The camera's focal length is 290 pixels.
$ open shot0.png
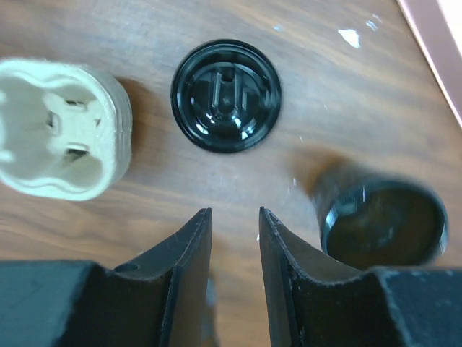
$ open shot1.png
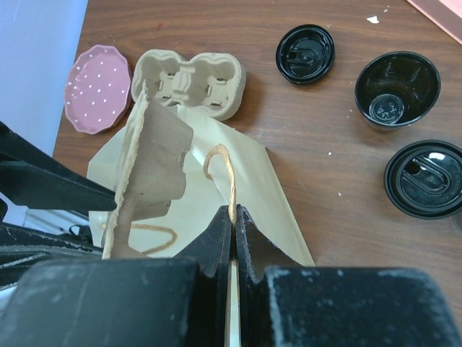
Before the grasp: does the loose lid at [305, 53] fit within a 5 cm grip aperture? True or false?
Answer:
False
